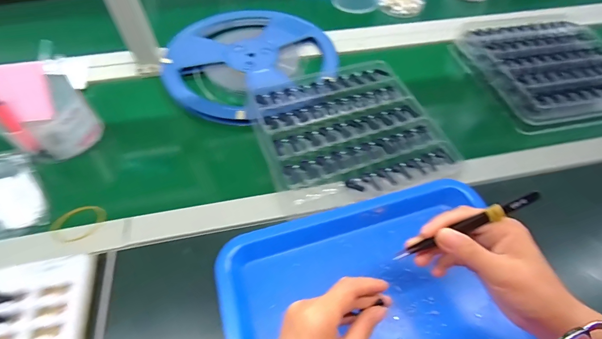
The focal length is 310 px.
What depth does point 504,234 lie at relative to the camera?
26.1cm

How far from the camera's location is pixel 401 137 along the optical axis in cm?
46.0

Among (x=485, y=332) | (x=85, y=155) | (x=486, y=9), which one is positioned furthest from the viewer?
(x=486, y=9)

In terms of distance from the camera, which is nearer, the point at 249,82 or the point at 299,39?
the point at 249,82

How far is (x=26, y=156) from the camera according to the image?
1.421 feet

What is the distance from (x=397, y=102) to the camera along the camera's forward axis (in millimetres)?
492

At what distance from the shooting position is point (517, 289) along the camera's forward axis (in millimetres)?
242

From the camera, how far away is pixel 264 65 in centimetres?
56.5

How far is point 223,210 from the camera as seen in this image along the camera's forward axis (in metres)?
0.417

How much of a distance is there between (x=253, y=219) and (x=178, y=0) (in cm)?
88.8

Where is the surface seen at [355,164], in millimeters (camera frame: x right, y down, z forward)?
(74, -7, 421)

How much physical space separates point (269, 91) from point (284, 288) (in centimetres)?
30.7

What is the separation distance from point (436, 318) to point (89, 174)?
0.554m

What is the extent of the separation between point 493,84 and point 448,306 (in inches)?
15.87

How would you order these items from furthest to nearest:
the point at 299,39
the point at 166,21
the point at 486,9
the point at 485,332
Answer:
the point at 166,21 → the point at 486,9 → the point at 299,39 → the point at 485,332

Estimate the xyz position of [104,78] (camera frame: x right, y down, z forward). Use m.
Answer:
(-0.365, -0.170, 0.577)

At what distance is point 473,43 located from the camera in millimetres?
587

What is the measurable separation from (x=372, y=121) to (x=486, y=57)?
0.271 metres

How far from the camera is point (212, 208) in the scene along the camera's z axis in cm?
41.7

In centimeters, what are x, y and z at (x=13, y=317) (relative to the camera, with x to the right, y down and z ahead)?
(-29.1, 14.9, 31.6)

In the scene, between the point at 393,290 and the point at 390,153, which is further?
the point at 390,153

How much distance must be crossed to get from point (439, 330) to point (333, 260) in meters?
0.133

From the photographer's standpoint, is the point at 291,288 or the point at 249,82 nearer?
the point at 291,288
